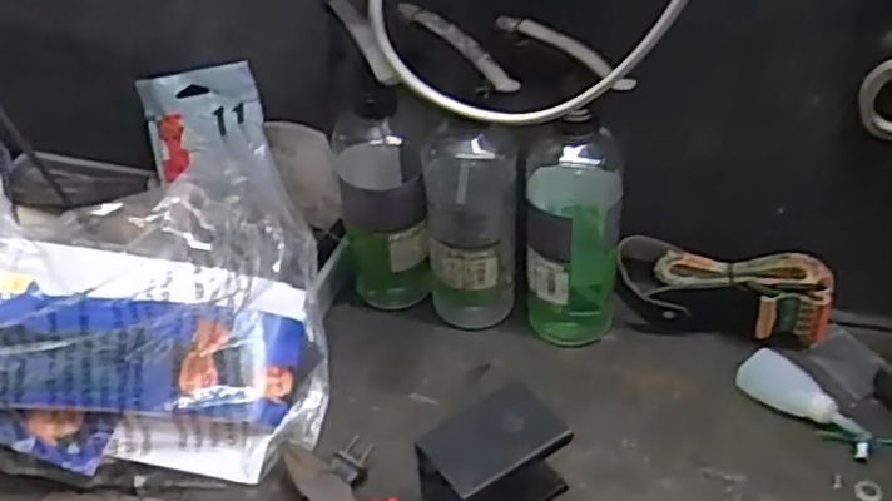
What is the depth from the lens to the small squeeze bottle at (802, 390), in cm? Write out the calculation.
Edges: (742, 362), (871, 436)
Actual span across the view ≈ 10.0 cm
Span in pixels = √((871 - 742)² + (436 - 362)²) = 149 px
Focal length ≈ 850 px
Depth = focal length × actual span / span in pixels = 850 × 10.0 / 149 = 57.0 cm
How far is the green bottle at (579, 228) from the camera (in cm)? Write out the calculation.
Edges: (576, 110), (567, 346)
Actual span across the view ≈ 16.5 cm
Span in pixels = √((576 - 567)² + (346 - 110)²) = 236 px
Depth = focal length × actual span / span in pixels = 850 × 16.5 / 236 = 59.4 cm
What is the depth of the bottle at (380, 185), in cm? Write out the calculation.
Edges: (365, 92), (401, 308)
Actual span across the view ≈ 16.4 cm
Span in pixels = √((401 - 365)² + (308 - 92)²) = 219 px
Depth = focal length × actual span / span in pixels = 850 × 16.4 / 219 = 63.7 cm
